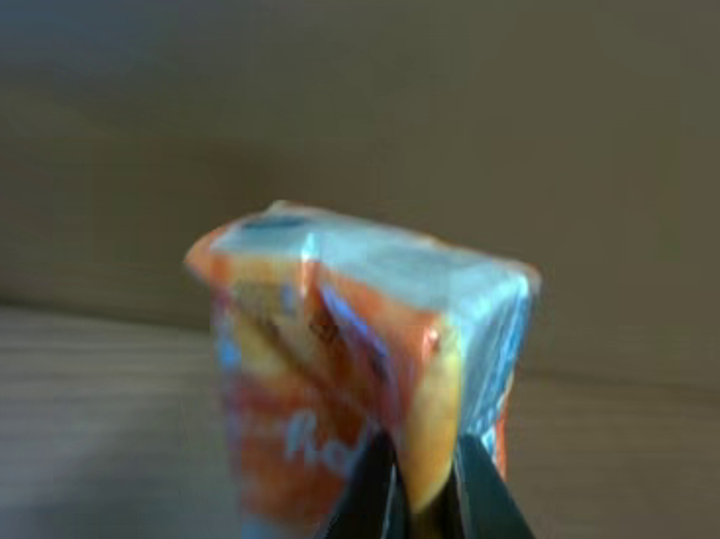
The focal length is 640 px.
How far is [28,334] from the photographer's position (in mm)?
266

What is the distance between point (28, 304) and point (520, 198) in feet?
0.656

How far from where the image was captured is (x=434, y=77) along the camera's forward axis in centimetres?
17.0

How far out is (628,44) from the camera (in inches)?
6.30

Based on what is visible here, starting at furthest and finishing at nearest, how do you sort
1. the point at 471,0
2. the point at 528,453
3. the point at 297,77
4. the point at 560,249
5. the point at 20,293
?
the point at 528,453 > the point at 20,293 > the point at 560,249 > the point at 297,77 > the point at 471,0

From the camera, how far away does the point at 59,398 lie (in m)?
0.258

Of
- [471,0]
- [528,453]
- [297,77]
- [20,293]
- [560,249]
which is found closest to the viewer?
[471,0]

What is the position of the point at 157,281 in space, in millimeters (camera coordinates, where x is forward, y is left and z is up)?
(262, 79, -4)

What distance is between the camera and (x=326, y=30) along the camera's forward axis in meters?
0.157

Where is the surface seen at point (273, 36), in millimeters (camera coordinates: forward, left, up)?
(159, 21, 58)

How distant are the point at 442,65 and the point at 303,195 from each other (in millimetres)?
69

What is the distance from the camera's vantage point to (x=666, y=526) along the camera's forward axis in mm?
325

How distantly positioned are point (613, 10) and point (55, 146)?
0.163 m

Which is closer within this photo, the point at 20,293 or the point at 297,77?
the point at 297,77

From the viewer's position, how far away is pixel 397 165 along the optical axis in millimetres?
201

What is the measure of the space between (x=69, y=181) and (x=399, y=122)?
10.8cm

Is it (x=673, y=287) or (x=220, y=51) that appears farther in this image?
(x=673, y=287)

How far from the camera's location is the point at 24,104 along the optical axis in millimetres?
182

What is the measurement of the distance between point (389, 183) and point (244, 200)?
0.161 ft

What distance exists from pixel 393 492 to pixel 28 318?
23.5 centimetres

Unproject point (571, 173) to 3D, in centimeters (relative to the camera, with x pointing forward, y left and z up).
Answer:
(20.6, -7.1, 3.2)

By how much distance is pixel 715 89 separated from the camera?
0.570 ft

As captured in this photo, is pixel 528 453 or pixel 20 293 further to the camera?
pixel 528 453
